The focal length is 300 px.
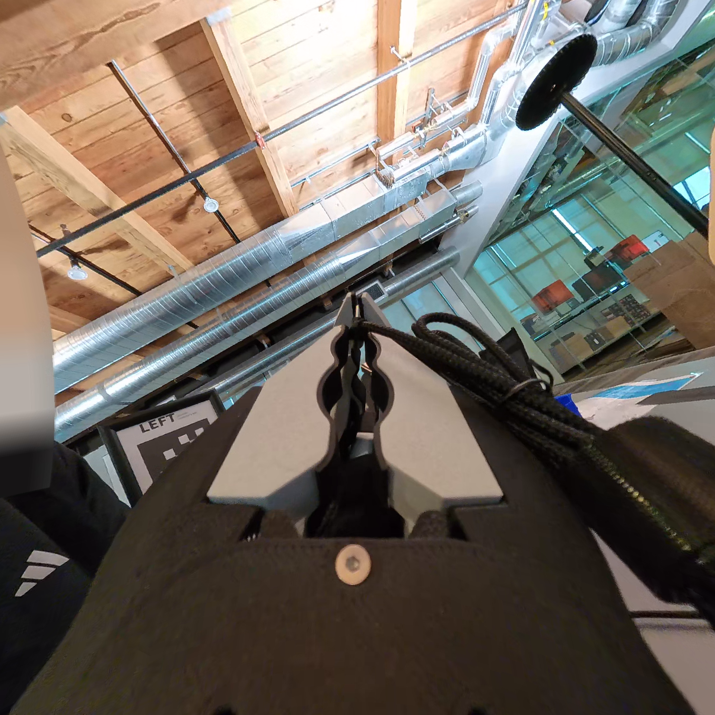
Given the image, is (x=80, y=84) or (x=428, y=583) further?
(x=80, y=84)

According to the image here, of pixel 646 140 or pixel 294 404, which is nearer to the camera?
pixel 294 404

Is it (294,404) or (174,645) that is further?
(294,404)

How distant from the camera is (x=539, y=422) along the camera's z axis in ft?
0.250

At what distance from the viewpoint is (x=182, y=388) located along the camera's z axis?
4.897 metres

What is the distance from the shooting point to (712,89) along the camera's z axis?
3254mm

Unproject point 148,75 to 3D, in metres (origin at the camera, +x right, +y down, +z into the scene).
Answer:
(-1.320, -1.784, 1.898)

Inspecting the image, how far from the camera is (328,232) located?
3083mm

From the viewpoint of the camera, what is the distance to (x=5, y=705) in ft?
0.573

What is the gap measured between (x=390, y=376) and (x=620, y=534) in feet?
0.208

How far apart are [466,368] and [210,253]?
12.556ft

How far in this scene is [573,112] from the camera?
1.518 meters

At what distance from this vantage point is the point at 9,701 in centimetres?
17.6

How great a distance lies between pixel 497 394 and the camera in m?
0.086

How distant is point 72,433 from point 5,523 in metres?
4.620

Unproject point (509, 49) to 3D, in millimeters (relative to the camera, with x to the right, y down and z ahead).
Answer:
(1388, -2801, 2730)

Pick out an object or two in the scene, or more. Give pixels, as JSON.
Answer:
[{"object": "black braided cable", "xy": [483, 371]}]

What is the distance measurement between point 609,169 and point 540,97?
4.664 m
